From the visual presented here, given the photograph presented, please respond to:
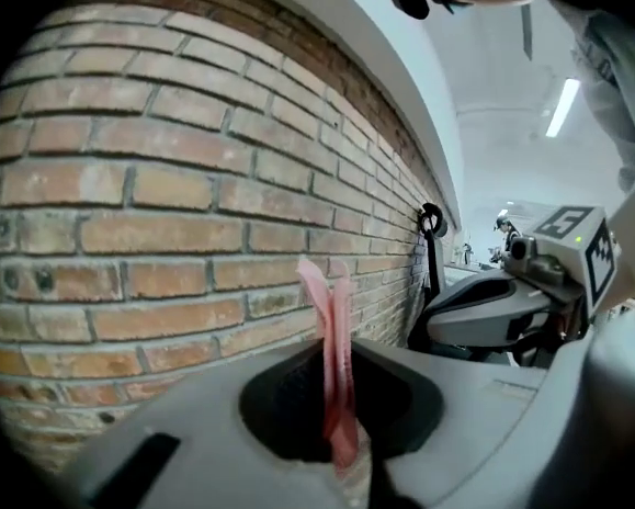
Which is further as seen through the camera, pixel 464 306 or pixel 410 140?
pixel 410 140

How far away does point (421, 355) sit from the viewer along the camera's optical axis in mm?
65

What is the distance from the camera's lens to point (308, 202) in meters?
0.325

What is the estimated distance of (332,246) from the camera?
389 mm

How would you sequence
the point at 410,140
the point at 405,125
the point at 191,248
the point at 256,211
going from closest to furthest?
the point at 191,248 < the point at 256,211 < the point at 405,125 < the point at 410,140

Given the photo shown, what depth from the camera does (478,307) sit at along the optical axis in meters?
0.094

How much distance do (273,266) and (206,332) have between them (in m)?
0.159

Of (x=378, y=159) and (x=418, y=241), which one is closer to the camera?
(x=378, y=159)

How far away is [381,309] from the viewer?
0.634 metres

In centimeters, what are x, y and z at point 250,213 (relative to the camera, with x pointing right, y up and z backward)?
(-10.7, 6.6, -25.3)

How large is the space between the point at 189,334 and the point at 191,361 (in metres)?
0.053

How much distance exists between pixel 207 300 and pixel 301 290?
17.7 cm

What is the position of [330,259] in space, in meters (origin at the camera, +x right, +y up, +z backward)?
(0.031, -0.012, -0.390)

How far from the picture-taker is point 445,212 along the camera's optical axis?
4.874 feet

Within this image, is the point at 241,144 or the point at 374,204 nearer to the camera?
the point at 241,144

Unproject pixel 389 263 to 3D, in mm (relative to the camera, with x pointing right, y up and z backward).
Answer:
(289, -37, -622)

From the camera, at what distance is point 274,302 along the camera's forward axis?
0.304 metres

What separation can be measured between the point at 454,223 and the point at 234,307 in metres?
3.074

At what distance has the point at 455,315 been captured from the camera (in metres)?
0.101

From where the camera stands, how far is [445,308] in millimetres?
114

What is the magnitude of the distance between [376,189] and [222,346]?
1.842 feet

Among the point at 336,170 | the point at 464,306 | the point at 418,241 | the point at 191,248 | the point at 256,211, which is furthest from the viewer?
the point at 418,241

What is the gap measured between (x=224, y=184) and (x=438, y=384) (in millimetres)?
294
